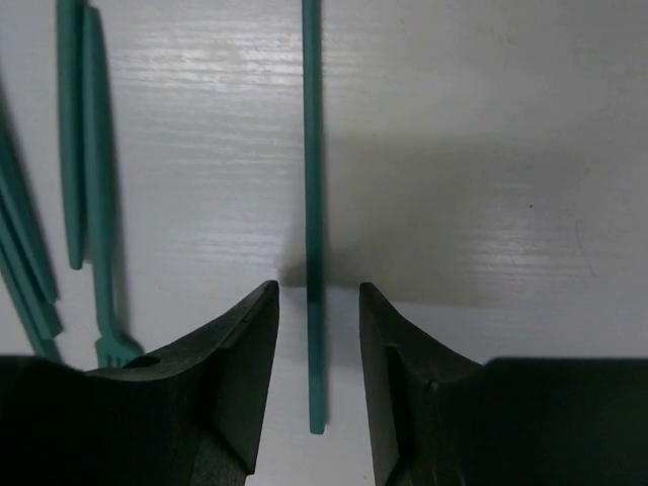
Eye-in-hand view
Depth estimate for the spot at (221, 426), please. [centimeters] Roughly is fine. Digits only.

8

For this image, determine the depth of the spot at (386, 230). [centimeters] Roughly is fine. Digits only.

14

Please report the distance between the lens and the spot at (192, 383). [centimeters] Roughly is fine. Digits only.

6

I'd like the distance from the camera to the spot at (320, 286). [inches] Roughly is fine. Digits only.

6

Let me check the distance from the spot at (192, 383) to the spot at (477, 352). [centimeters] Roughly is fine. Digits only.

12

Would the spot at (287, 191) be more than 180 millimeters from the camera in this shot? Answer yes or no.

no

